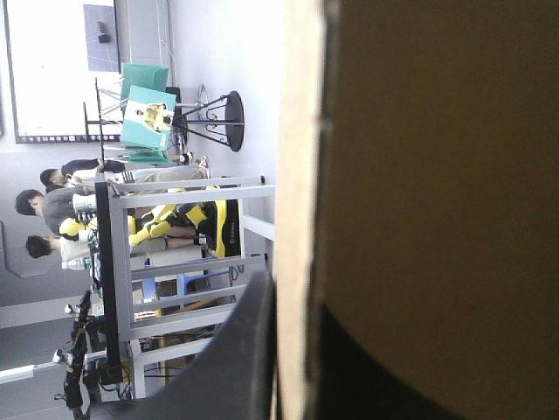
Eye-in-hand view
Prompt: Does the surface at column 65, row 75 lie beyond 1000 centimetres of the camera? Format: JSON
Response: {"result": false}

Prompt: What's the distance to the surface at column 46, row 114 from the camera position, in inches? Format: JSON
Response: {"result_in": 213.0}

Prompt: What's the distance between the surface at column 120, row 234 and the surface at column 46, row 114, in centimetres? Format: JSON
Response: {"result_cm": 404.3}

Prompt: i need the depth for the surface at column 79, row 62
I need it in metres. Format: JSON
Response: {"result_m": 5.522}

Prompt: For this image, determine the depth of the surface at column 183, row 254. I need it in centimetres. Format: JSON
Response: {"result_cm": 407.9}

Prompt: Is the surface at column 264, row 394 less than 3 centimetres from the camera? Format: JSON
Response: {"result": false}

